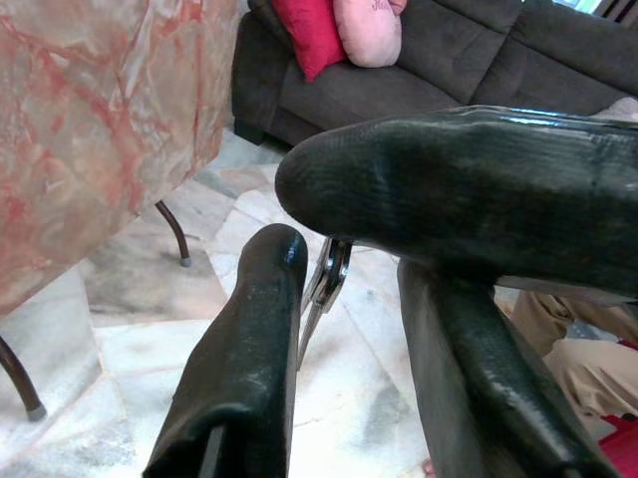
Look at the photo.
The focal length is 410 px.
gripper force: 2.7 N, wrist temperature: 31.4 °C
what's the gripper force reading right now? 2.7 N
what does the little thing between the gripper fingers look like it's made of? it looks like it's made of shiny metal.
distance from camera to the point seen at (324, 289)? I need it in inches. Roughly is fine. The range from the camera to the point seen at (324, 289) is 4 inches.
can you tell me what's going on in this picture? black gripper fingers are holding a small shiny silver item above a pale tiled floor, with a dark sofa with pink cushions behind and a cloth-covered table on the left.
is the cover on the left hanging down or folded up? it's hanging down over the side.
